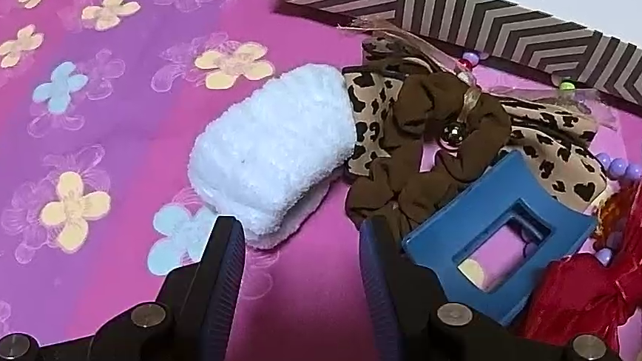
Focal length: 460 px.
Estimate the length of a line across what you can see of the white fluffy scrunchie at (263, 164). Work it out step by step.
Physical size ≈ 7.5 cm
Edge pixels: (217, 213), (343, 81)
Size in the image = √((343 - 217)² + (213 - 81)²) = 182 px
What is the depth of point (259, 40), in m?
0.262
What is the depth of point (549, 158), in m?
0.172
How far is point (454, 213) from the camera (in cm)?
15.6
